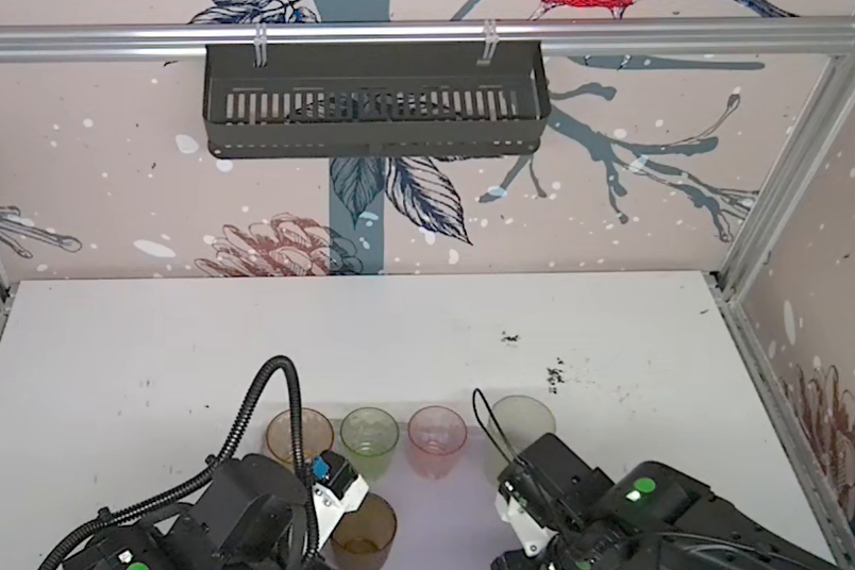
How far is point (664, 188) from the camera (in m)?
1.147
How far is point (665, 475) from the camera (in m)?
0.589
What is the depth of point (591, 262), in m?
1.258
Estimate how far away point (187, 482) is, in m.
0.562
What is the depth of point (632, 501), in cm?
57.6
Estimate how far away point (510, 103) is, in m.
0.948
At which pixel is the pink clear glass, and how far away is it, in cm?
(437, 438), 103.4 cm
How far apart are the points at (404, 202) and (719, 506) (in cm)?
71.6
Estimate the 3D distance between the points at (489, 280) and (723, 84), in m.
0.421
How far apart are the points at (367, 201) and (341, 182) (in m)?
0.051
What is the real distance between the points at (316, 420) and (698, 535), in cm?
50.9
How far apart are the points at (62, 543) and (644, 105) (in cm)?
91.9
